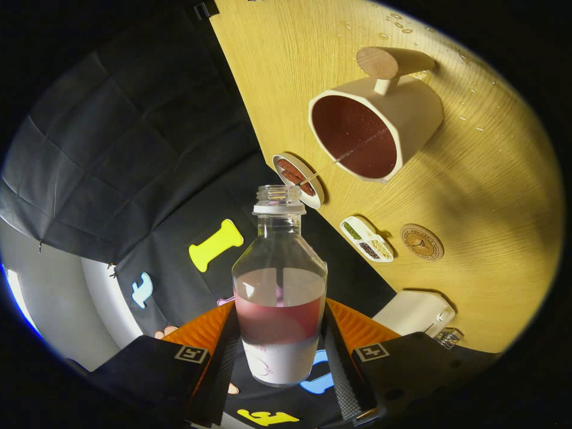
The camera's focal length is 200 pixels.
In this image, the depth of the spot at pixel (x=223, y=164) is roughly 103.4 centimetres.
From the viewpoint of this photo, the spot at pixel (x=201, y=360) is 5.5 centimetres away.
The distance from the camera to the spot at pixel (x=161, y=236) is 101.2 centimetres.
